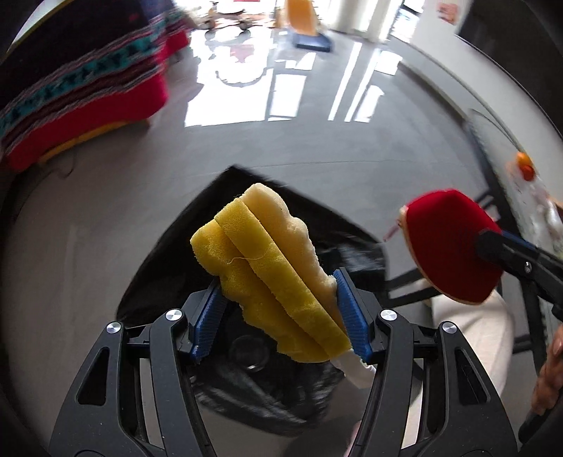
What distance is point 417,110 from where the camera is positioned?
1.200m

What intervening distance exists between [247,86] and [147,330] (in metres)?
1.154

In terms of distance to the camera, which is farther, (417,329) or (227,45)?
(227,45)

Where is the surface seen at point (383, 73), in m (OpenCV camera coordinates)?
(0.909, -1.391, 1.493)

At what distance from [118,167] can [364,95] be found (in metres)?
1.333

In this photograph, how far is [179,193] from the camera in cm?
58.7

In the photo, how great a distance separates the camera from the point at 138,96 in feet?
1.712

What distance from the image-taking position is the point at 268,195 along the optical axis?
10.4 centimetres

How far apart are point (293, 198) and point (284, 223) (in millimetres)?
272

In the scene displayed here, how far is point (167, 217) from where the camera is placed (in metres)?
0.546

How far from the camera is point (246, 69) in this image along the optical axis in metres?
1.058

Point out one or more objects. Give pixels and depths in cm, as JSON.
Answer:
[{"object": "open black trash bag", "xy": [169, 267], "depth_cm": 30.6}, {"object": "yellow sponge brush", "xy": [260, 260], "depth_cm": 9.5}]

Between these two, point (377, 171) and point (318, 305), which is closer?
point (318, 305)

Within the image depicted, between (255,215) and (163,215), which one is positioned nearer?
(255,215)

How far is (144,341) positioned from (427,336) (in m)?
0.109

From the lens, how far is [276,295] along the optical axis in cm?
9.7

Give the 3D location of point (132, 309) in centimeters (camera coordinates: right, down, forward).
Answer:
(-22.0, 12.2, 24.4)

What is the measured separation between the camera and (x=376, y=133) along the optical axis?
89.4cm
